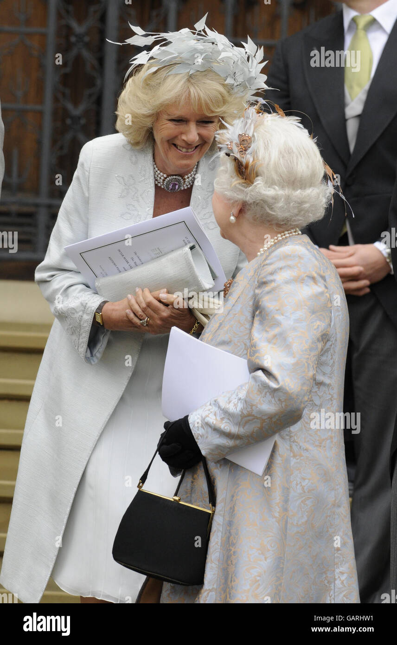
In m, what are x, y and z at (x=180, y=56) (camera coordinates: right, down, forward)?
(-0.05, -0.78, 4.52)

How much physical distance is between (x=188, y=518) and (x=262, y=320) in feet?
1.73

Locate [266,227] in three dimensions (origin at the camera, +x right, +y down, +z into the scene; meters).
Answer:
(0.17, -0.24, 3.90)

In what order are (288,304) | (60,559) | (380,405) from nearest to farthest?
1. (288,304)
2. (60,559)
3. (380,405)

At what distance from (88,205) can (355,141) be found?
1.48 meters

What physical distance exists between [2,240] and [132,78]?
22.1 ft

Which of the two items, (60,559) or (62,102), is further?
(62,102)

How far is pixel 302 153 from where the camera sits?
372 cm

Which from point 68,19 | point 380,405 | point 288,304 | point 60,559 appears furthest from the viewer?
point 68,19

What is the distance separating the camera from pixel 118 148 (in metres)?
4.91

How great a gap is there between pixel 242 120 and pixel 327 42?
251cm

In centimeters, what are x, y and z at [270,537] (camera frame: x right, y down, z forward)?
(17, 51, 367)

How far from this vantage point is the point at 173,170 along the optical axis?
192 inches

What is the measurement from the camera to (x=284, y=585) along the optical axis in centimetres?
373

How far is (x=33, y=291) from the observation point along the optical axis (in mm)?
11023

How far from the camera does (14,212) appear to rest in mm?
11500

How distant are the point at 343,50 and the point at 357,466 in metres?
1.68

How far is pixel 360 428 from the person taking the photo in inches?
241

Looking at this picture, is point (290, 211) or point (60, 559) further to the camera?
point (60, 559)

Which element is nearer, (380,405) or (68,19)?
(380,405)

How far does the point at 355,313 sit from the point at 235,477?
2329 millimetres

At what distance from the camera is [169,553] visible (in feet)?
12.1

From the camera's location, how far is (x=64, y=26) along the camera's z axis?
11625mm
